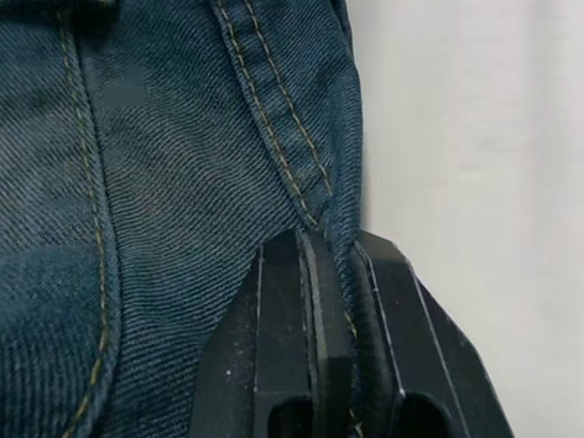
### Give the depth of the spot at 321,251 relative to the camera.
7.7cm

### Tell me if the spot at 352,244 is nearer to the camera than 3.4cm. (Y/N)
N

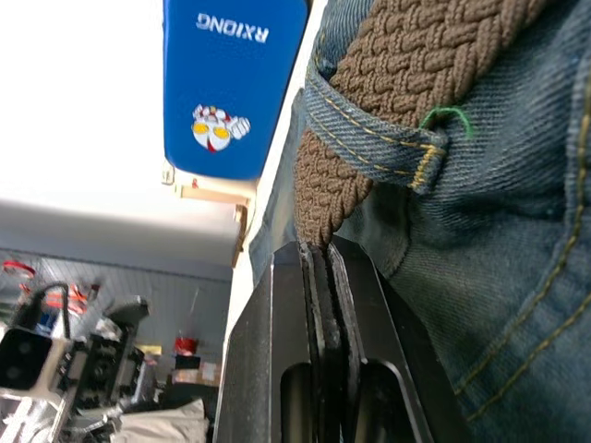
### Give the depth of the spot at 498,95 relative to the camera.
6.2cm

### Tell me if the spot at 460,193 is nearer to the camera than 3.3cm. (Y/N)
N

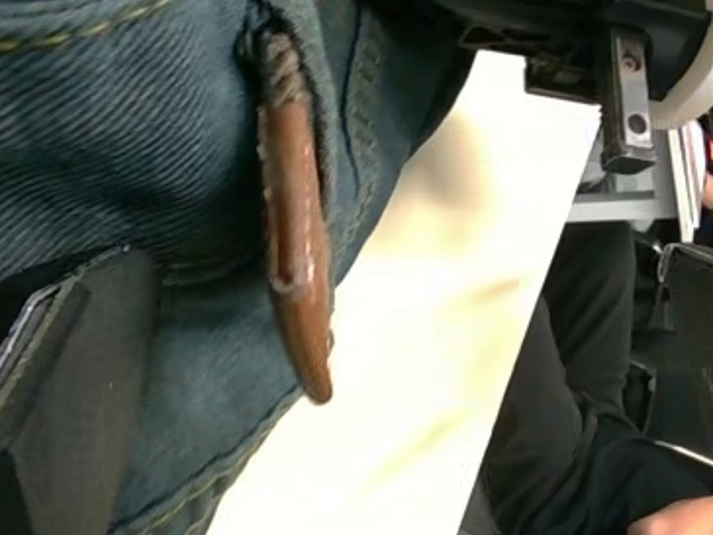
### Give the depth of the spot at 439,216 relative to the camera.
26.5cm

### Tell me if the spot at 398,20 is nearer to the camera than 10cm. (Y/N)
N

